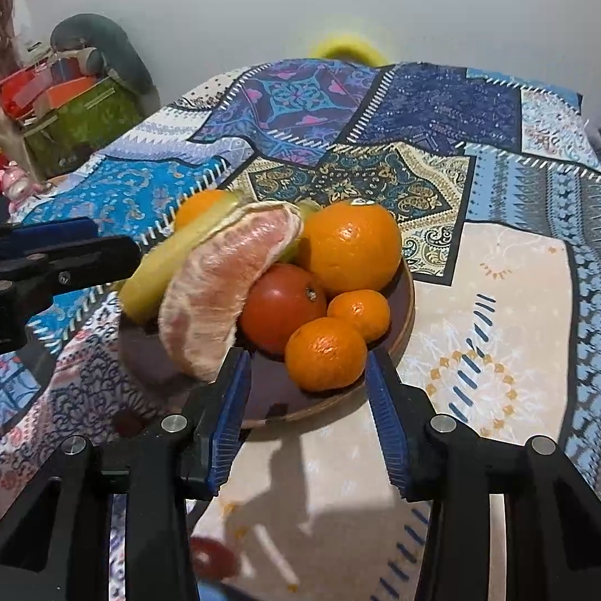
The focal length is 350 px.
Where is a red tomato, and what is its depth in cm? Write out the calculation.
Pixel: (282, 308)
Opposite edges: (248, 339), (313, 276)
Apparent size = √((313 − 248)² + (339 − 276)²) = 91 px
True size ≈ 4.8 cm
Depth = focal length × true size / apparent size = 350 × 4.8 / 91 = 18.5 cm
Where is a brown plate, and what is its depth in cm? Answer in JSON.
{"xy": [401, 318], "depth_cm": 18.3}
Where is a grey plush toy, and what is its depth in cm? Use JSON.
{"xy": [103, 45], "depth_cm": 104.1}
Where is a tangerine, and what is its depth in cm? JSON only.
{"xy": [325, 353], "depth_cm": 14.5}
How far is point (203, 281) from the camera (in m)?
0.170
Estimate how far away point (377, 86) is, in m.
0.442
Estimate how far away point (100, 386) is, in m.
0.196
